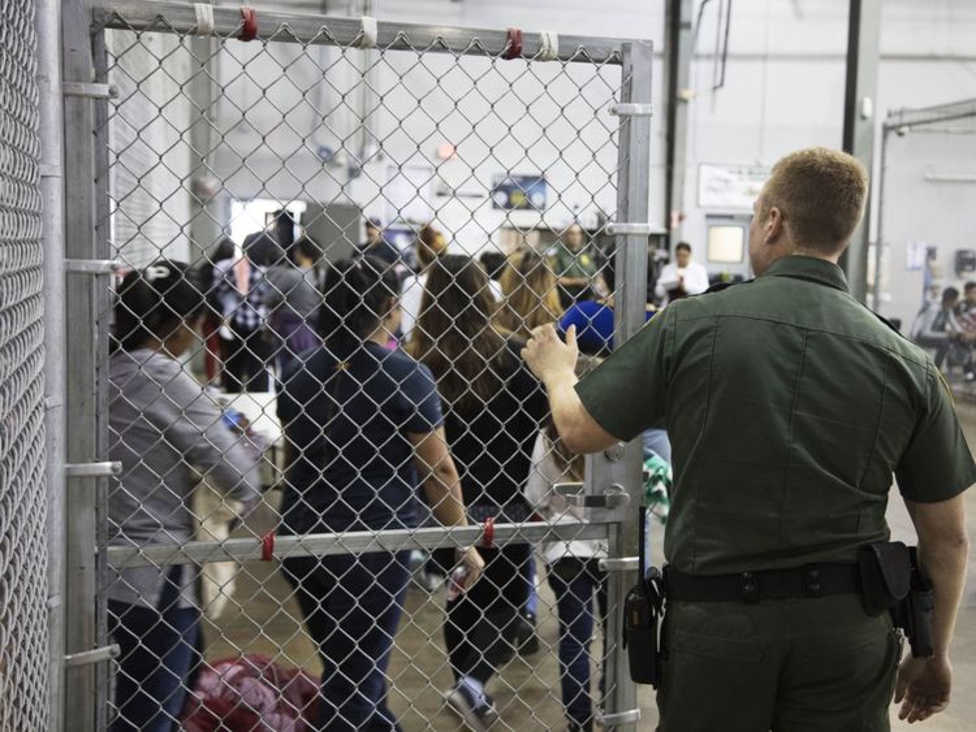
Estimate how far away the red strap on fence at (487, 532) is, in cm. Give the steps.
Opposite edges: (490, 517), (485, 548)
True span ~ 6.8 cm
Span in the image = sqrt((490 - 485)**2 + (548 - 517)**2) = 31 px
Focal length ~ 1040 px
Depth = focal length * true span / span in the image = 1040 * 6.8 / 31 = 228.1 cm
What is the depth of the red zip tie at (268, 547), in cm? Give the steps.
Opposite edges: (270, 531), (267, 561)
True span ~ 6.2 cm
Span in the image = sqrt((270 - 267)**2 + (561 - 531)**2) = 30 px
Depth = focal length * true span / span in the image = 1040 * 6.2 / 30 = 214.9 cm
